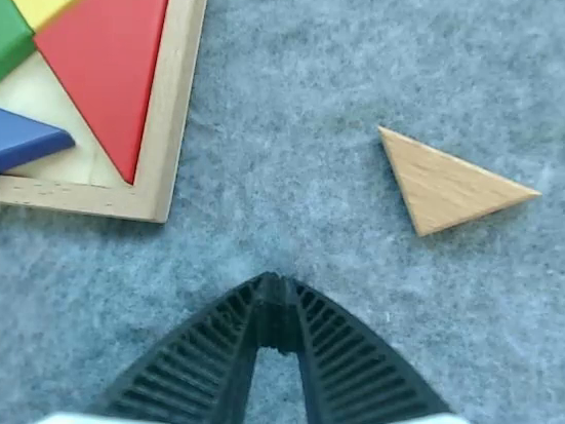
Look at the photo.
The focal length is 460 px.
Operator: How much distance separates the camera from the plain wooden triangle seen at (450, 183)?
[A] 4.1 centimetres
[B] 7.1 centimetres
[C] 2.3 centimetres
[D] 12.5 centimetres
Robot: D
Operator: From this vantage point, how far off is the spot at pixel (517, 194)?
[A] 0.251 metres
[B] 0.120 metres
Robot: B
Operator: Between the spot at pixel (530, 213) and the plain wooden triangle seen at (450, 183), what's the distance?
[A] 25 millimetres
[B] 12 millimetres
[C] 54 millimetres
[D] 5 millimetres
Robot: A
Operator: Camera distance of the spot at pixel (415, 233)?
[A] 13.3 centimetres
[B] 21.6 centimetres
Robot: A
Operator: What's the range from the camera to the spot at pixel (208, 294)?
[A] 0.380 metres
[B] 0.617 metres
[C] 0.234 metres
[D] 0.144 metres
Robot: D
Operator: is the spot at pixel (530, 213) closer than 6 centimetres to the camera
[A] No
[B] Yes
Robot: A
